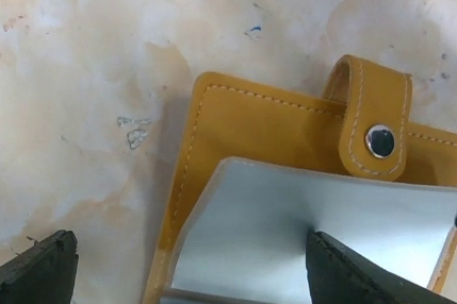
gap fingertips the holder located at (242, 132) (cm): 4
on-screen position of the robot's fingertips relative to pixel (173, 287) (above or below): above
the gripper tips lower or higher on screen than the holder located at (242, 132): lower
